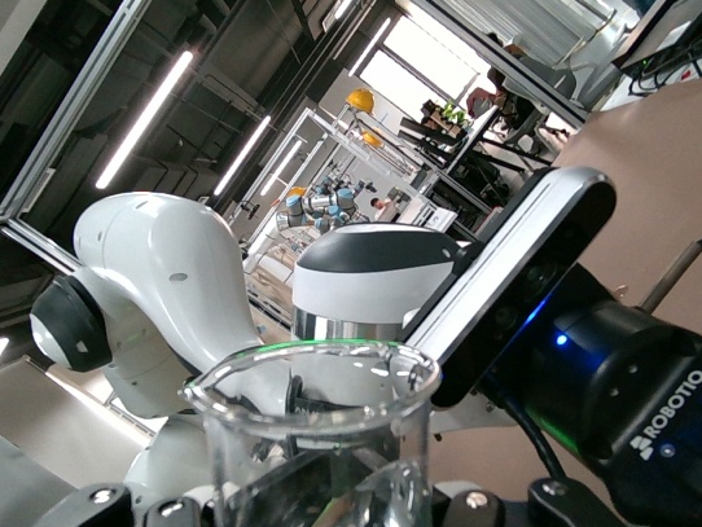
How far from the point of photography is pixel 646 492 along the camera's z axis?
18.1 centimetres

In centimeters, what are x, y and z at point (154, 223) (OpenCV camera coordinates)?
(-18.4, -3.8, 48.0)

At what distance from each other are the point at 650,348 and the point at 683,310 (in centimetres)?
40.2

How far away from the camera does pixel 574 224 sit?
20.9 cm

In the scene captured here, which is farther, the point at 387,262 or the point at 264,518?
the point at 387,262

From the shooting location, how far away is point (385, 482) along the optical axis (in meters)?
0.102

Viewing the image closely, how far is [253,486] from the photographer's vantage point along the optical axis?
0.098 m

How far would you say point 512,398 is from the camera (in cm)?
21.9

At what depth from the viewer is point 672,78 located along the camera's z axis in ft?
3.257

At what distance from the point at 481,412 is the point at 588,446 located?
0.061 m

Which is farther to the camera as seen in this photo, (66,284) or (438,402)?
(66,284)

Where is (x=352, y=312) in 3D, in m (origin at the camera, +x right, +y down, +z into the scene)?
(0.001, 0.030, 0.301)

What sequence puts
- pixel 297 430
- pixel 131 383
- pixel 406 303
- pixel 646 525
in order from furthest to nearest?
1. pixel 131 383
2. pixel 406 303
3. pixel 646 525
4. pixel 297 430

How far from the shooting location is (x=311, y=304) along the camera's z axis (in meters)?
0.321

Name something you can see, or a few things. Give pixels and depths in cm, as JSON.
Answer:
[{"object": "cup", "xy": [312, 457], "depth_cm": 9.9}]

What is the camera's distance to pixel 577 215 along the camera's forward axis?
20.8 centimetres

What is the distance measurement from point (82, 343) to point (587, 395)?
500 mm
